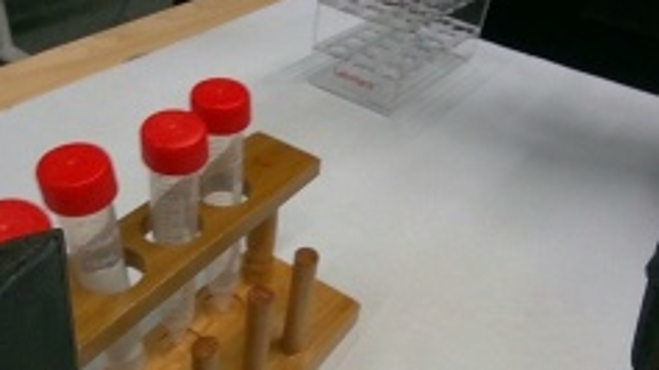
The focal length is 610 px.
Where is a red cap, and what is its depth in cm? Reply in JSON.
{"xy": [73, 171], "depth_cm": 16.5}
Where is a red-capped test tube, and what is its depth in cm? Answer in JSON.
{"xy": [173, 129], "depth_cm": 18.4}
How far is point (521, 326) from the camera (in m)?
0.316
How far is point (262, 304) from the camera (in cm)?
21.6
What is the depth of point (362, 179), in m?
0.407
